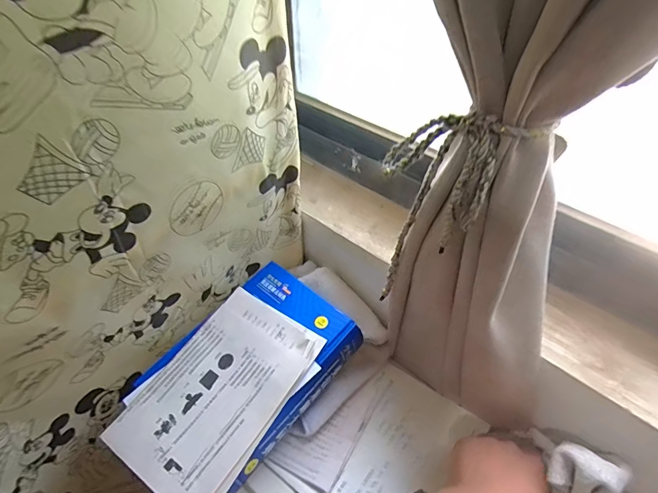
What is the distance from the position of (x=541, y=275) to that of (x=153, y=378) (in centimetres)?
41.0

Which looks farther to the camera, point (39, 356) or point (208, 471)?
point (208, 471)

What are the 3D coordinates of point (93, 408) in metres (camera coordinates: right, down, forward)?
(-0.264, 0.181, 0.475)

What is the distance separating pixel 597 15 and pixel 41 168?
1.083 feet

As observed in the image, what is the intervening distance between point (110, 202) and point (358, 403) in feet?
1.181

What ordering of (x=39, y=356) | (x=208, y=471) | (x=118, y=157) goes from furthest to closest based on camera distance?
(x=208, y=471) > (x=39, y=356) > (x=118, y=157)

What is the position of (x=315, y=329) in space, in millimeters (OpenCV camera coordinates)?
(-15, 97, 496)

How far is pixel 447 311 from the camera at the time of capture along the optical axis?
1.257 ft

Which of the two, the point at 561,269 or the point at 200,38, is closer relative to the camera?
the point at 200,38

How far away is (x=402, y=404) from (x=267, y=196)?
0.986 feet

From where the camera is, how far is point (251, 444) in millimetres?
422

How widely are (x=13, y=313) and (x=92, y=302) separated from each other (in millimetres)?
60

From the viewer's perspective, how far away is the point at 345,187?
59.7 centimetres

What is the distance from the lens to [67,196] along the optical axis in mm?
298

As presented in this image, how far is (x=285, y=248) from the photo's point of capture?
56.8 cm

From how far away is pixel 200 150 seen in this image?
0.367 metres

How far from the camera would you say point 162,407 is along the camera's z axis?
0.448 m

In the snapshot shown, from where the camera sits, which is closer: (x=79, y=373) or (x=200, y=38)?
(x=200, y=38)

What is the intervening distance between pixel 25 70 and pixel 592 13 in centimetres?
30.0

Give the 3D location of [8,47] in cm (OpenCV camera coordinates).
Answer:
(-16.8, -10.5, 22.3)

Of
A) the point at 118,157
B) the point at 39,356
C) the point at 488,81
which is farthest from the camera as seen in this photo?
the point at 39,356

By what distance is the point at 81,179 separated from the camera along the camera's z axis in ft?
0.981

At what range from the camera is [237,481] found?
1.411 ft
